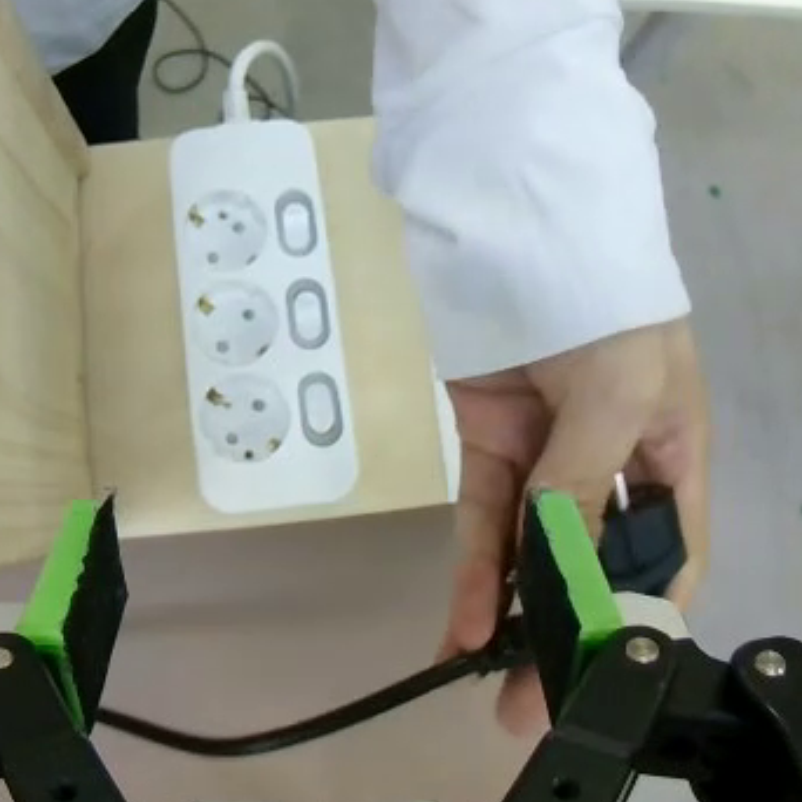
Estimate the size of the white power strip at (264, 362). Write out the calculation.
True span ≈ 17.4 cm
Opposite edges: (236, 122), (282, 506)
Span in the image = √((282 - 236)² + (506 - 122)²) = 387 px
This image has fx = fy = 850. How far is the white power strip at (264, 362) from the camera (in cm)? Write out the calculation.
Depth = focal length · true span / span in the image = 850 · 17.4 / 387 = 38.2 cm
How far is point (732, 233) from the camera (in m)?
1.418
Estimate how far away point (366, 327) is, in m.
0.405
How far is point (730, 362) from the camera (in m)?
1.364
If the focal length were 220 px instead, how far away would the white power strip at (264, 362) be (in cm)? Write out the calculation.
Depth = focal length · true span / span in the image = 220 · 17.4 / 387 = 9.9 cm
